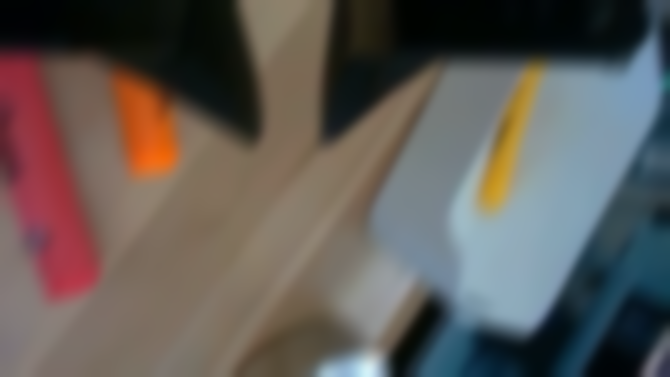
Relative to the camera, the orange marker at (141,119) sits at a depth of 13 cm.
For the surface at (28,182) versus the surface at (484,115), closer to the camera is the surface at (28,182).
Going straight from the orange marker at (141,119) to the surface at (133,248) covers 6 cm.
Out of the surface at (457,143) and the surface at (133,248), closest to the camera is the surface at (133,248).
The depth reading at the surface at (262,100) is 16 cm.
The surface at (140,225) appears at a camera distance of 15 cm.
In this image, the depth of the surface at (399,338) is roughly 29 cm.
